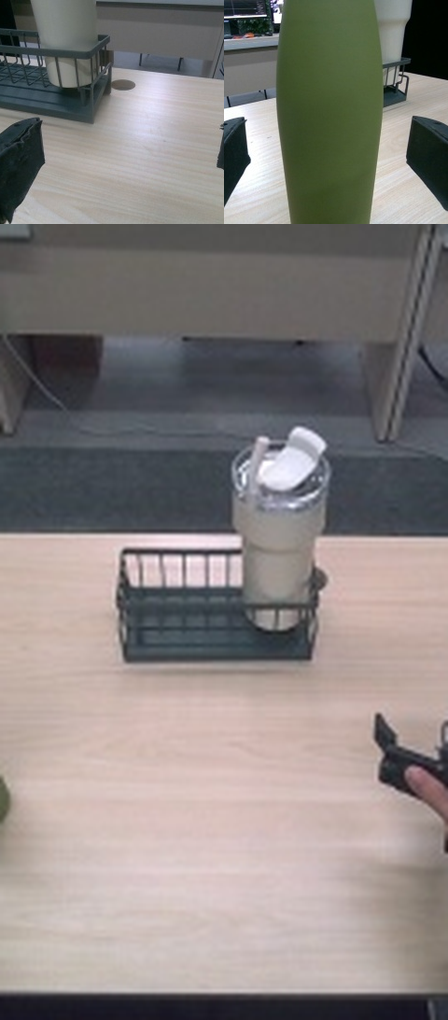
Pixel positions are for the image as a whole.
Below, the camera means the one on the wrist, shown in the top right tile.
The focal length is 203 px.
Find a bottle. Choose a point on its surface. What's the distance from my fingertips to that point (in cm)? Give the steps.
Where the fingertips would meet: pixel (328, 125), depth ≈ 11.4 cm
Bottle: pixel (329, 112), depth ≈ 11.0 cm
Ahead = object depth − fingertip depth = 11.0 − 11.4 = -0.4 cm
Right of the fingertips ≈ 0.0 cm
Down from the fingertips ≈ -0.7 cm
Distance = √(ahead² + right² + down²) = √((-0.4)² + 0.0² + (-0.7)²) = 0.8 cm
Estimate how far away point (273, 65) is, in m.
1.70
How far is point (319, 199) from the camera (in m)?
0.13
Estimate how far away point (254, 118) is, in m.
0.47
